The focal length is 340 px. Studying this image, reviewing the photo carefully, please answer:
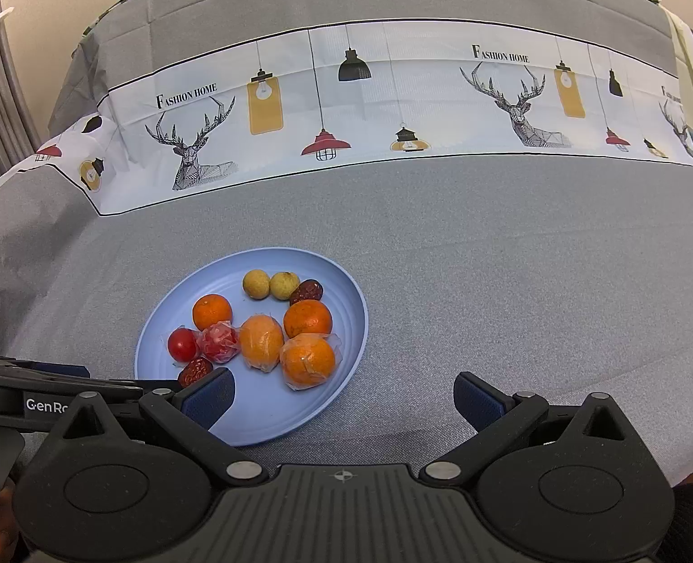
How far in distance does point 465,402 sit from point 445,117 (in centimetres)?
55.3

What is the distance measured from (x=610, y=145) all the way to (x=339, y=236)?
62.4 cm

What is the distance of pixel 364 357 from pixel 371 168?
316mm

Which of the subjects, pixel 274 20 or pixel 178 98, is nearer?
pixel 274 20

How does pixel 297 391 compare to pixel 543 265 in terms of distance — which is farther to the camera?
pixel 543 265

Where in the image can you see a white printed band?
(348,108)

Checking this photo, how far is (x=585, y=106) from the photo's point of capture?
20.23 inches

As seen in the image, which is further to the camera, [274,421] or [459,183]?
[459,183]

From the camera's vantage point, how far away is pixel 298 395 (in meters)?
0.23

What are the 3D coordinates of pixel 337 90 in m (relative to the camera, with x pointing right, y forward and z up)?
(-0.016, 0.531, 0.339)

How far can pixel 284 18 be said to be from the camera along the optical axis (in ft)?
1.57

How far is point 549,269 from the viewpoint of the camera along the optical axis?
29.1 centimetres

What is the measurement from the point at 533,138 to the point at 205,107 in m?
0.61

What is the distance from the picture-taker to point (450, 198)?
1.310 feet

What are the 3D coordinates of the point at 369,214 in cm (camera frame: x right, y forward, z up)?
(2.7, 39.2, 7.8)

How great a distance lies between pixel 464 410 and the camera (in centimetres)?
11.5

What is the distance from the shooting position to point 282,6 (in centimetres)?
46.7

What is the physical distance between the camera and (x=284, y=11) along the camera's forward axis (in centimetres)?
47.2
